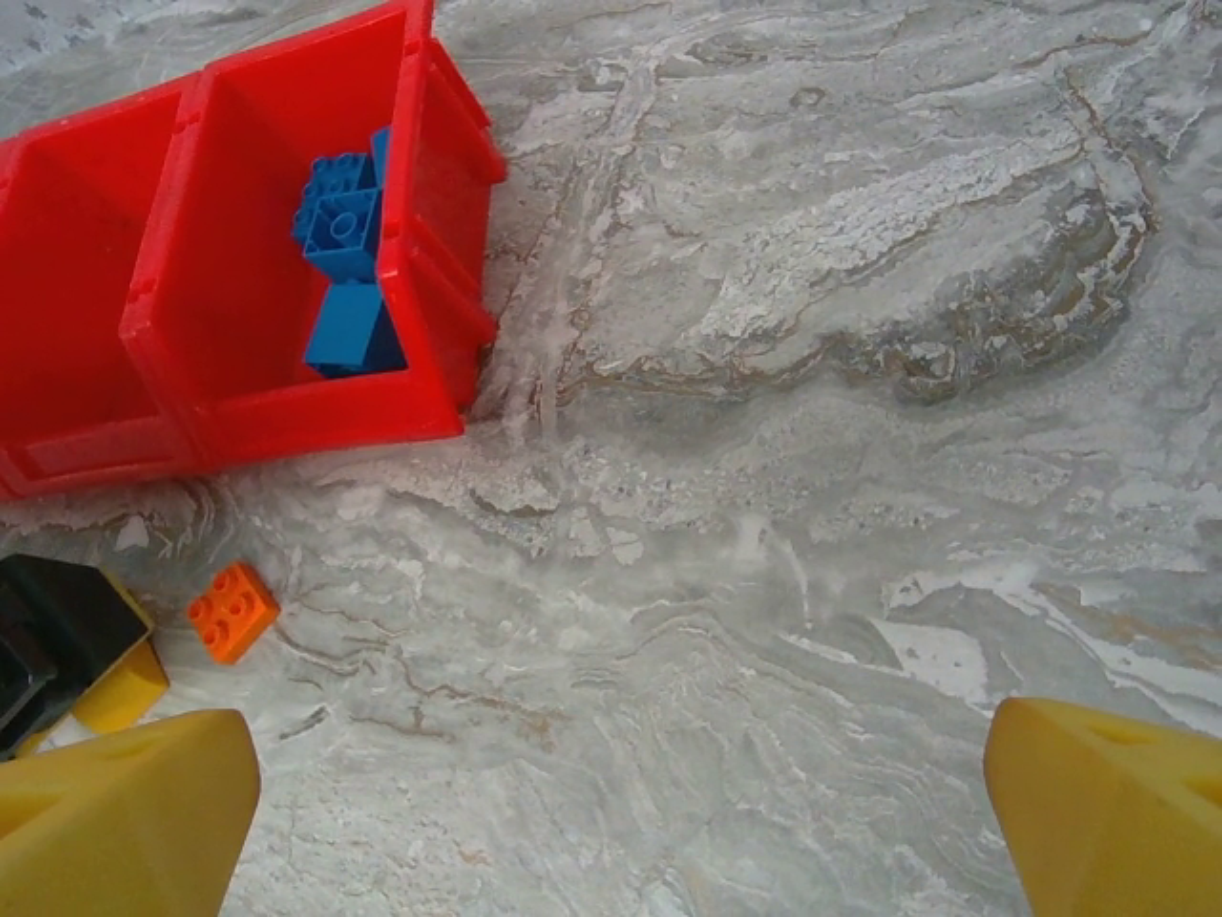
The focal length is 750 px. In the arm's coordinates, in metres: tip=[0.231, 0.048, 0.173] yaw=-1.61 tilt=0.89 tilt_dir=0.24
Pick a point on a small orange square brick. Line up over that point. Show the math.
Small orange square brick: at (231, 612)
Going straight down, the gripper lands at: (791, 758)
Gap right in the image ~ -0.225 m
Gap up in the image ~ 0.062 m
Image right, in the arm's axes = (cos(yaw), sin(yaw)) = (cos(-1.61), sin(-1.61)) = (-0.039, -0.999)
Image up, in the arm's axes = (-sin(yaw), cos(yaw)) = (0.999, -0.039)
Move = gap right * image right + gap up * image up = -0.225 * (-0.039, -0.999) + 0.062 * (0.999, -0.039) = (0.071, 0.222) m
Goal = tip + move = (0.231, 0.048) + (0.071, 0.222) = (0.302, 0.270) m
Length of the move = sqrt(0.071**2 + 0.222**2) = 0.233 m
Already lined up (within 0.02 m)? 0.233 >= 0.02, so no
